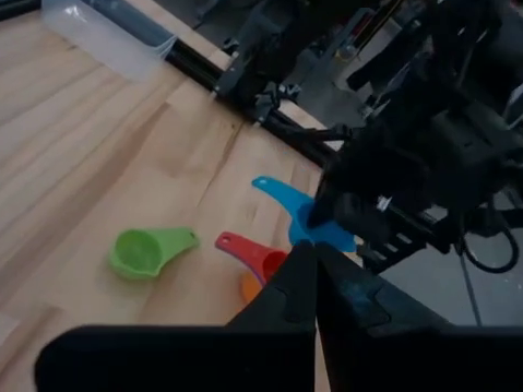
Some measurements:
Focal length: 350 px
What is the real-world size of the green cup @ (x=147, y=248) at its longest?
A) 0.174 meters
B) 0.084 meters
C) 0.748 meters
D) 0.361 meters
B
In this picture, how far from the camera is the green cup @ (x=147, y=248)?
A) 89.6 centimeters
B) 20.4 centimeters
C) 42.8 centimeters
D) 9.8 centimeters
C
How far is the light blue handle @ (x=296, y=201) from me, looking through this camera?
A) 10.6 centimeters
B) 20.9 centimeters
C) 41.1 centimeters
C
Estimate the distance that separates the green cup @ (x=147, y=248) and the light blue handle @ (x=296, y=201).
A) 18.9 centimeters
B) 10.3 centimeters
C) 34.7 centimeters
A
